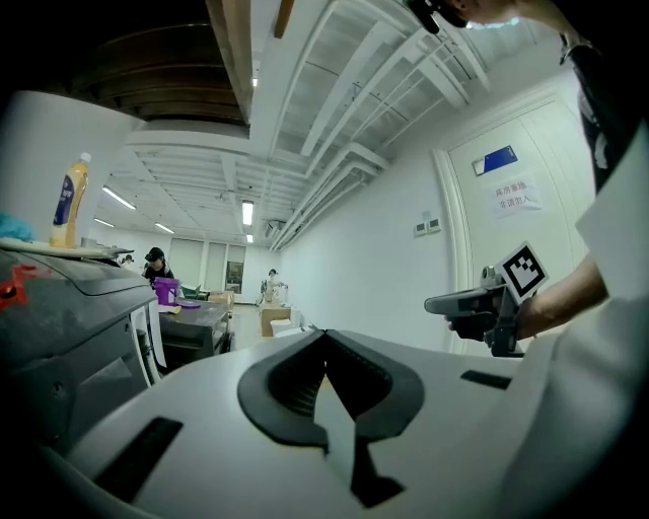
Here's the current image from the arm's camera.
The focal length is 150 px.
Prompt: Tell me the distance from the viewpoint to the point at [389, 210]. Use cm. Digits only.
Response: 139

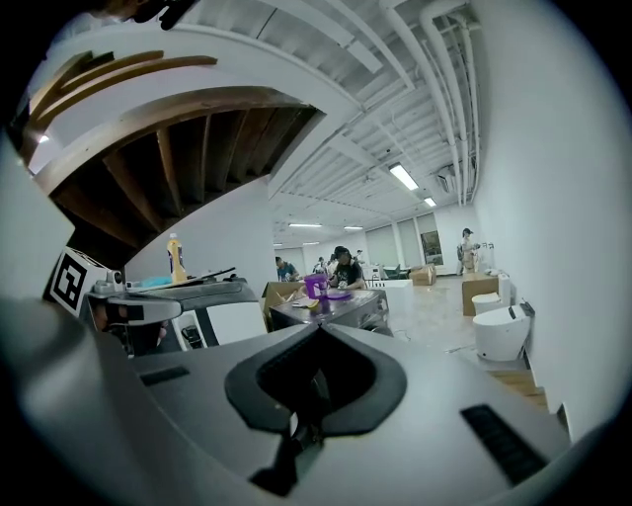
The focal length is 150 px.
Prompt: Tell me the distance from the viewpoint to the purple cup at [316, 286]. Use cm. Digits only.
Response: 99

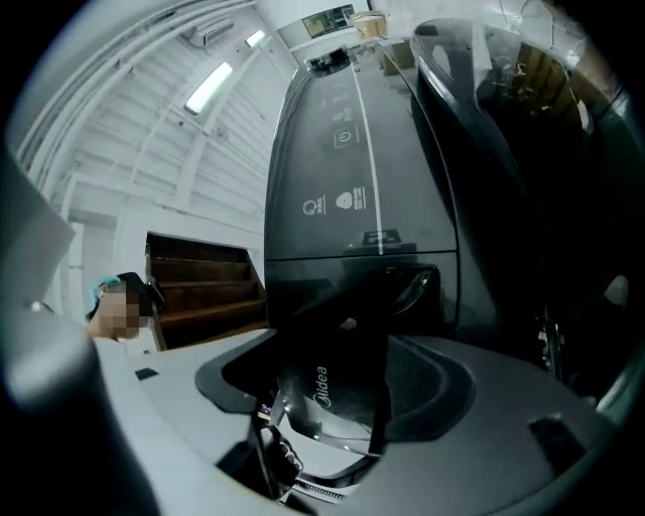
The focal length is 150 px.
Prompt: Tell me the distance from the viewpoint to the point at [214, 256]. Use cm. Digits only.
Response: 158

